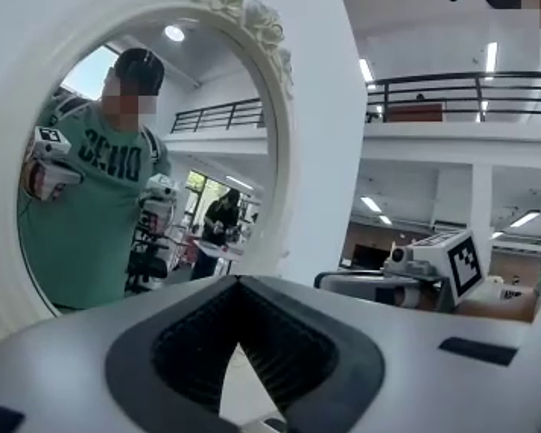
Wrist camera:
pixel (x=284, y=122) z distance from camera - 18 in.
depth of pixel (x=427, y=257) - 9 in.
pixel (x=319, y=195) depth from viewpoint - 27 in.
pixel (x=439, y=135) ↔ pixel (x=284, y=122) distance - 115 in.
